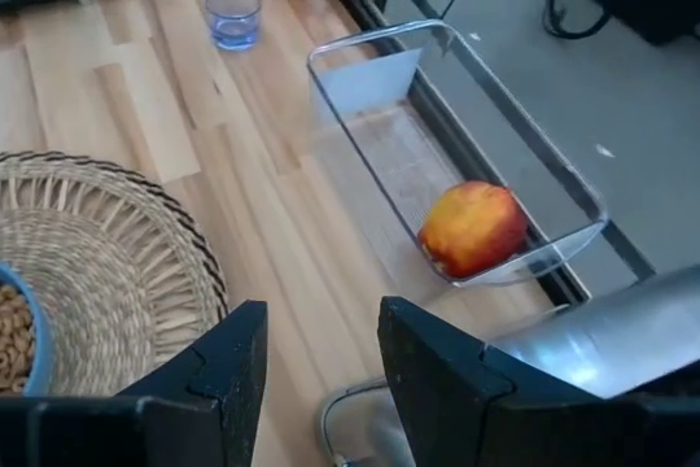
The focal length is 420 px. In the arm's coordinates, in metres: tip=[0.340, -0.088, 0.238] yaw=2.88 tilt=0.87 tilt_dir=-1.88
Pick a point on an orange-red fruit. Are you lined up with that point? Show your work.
Orange-red fruit: pixel (473, 227)
Where the gripper would land if lowered straight down: (283, 418)
Gap right in the image ≈ 0.146 m
Gap up in the image ≈ 0.133 m
Image right, in the arm's axes = (cos(yaw), sin(yaw)) = (cos(2.88), sin(2.88)) = (-0.966, 0.259)
Image up, in the arm's axes = (-sin(yaw), cos(yaw)) = (-0.259, -0.966)
Move = gap right × image right + gap up × image up = 0.146 × (-0.966, 0.259) + 0.133 × (-0.259, -0.966) = (-0.175, -0.091) m
Target = tip + move = (0.340, -0.088) + (-0.175, -0.091) = (0.165, -0.179) m
Distance to move = √((-0.175)² + (-0.091)²) = 0.197 m
Lined up (within 0.02 m)? 0.197 ≥ 0.02, so no
